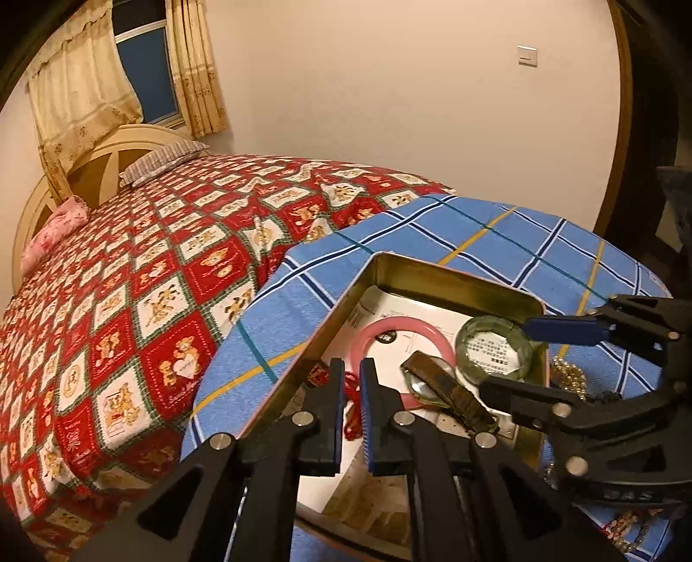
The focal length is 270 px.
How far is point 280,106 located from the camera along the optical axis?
1.673 meters

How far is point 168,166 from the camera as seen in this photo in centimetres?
118.6

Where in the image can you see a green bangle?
(465, 341)

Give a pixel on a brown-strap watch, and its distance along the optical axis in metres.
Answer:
[454, 391], 0.146 metres

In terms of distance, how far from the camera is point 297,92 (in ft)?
4.864

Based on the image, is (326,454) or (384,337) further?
(384,337)

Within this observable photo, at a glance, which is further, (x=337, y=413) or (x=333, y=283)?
(x=333, y=283)

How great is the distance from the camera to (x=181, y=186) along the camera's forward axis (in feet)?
2.543

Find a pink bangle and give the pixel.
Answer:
(380, 330)

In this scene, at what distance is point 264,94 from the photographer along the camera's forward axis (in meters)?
1.669

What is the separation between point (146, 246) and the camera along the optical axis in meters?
0.424

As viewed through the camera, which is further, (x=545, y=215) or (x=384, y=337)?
(x=545, y=215)

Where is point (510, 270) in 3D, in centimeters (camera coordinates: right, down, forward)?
(17.8, -3.0, 25.3)

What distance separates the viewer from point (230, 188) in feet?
1.988

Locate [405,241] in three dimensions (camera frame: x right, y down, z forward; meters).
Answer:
(0.066, -0.066, 0.298)

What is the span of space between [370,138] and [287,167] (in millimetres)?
986

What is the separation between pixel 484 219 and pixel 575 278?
0.147 meters

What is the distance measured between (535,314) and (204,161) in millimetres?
1487

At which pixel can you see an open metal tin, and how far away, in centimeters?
[458, 276], 19.7 centimeters

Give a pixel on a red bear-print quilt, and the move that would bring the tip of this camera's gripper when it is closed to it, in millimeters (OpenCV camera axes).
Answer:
[151, 281], offset (-286, -60, 179)

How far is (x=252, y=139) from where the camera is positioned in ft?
6.158

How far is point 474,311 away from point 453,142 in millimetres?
1236
